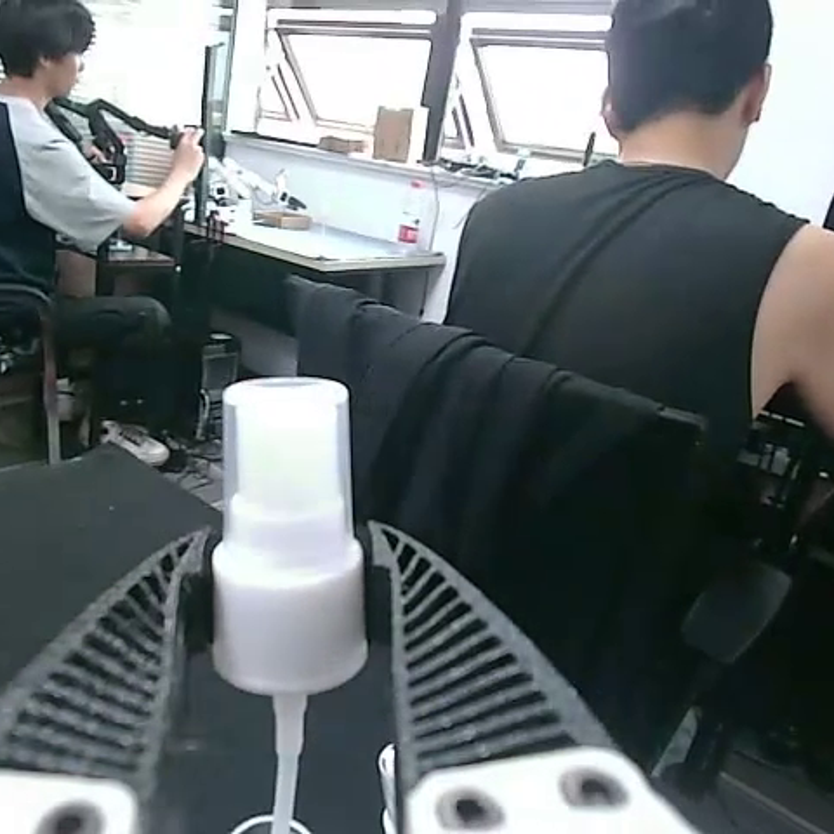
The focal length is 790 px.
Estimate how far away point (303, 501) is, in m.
0.119
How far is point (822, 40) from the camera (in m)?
1.529
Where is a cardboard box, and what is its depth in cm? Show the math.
Location: (402, 129)
Edge pixels: (374, 132), (424, 136)
Size in pixels = √((424 - 374)² + (136 - 132)²) = 50 px
Physical size ≈ 15.8 cm
Depth = focal length × physical size / size in pixels = 790 × 15.8 / 50 = 249.6 cm
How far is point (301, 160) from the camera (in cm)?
262.2
